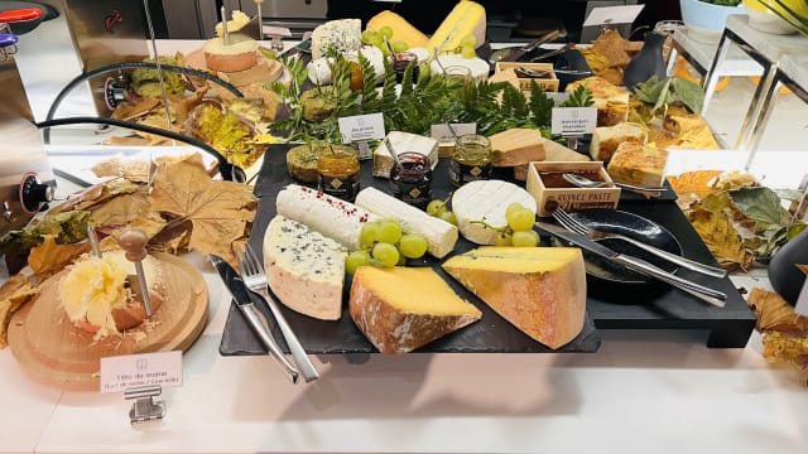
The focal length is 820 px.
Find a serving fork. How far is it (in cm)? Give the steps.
Pixel: (635, 242)
Opposite edges: (553, 216), (725, 275)
Apparent size = √((725 - 553)² + (275 - 216)²) = 182 px
Real size ≈ 20.8 cm
Depth = focal length · real size / apparent size = 820 · 20.8 / 182 = 93.7 cm
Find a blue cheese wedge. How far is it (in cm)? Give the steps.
Pixel: (304, 269)
Opposite edges: (273, 218), (336, 319)
Apparent size = √((336 - 273)² + (319 - 218)²) = 119 px
Real size ≈ 12.1 cm
Depth = focal length · real size / apparent size = 820 · 12.1 / 119 = 83.4 cm
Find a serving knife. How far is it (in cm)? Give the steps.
Pixel: (636, 264)
Opposite edges: (535, 223), (722, 302)
Apparent size = √((722 - 535)² + (302 - 223)²) = 203 px
Real size ≈ 20.9 cm
Depth = focal length · real size / apparent size = 820 · 20.9 / 203 = 84.4 cm
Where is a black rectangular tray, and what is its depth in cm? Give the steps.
Pixel: (345, 327)
Opposite edges: (250, 240), (595, 349)
Apparent size = √((595 - 250)² + (349 - 240)²) = 362 px
Real size ≈ 35.8 cm
Depth = focal length · real size / apparent size = 820 · 35.8 / 362 = 81.1 cm
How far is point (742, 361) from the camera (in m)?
0.860
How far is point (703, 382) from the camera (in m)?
0.837
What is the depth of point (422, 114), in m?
1.130
